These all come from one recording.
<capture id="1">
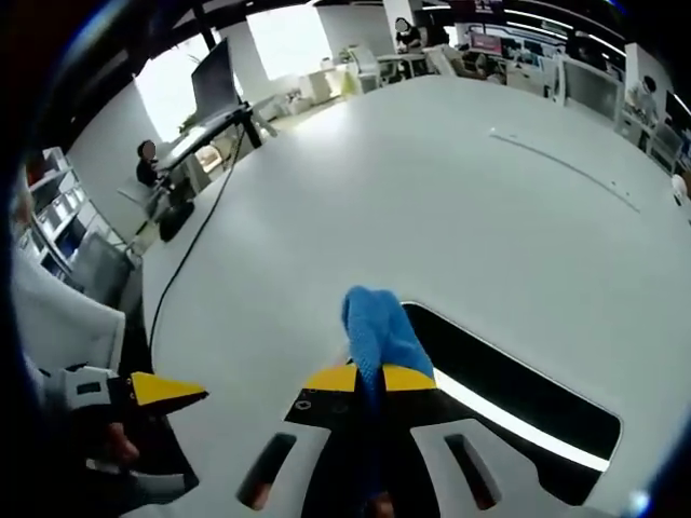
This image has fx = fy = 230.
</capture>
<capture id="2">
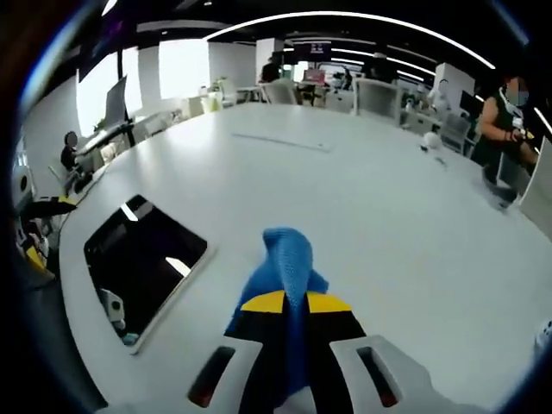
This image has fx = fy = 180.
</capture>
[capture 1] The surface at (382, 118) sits 0.390 metres from the camera.
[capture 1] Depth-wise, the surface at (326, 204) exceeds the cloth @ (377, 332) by 0.133 metres.
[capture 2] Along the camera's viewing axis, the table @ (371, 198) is 0.262 metres out.
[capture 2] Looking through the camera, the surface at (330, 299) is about 0.093 metres away.
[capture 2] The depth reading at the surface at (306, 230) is 0.211 metres.
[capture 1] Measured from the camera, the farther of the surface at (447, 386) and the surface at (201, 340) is the surface at (201, 340).
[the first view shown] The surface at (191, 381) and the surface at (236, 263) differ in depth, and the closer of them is the surface at (191, 381).
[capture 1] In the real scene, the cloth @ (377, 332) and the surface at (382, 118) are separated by 0.432 metres, point to point.
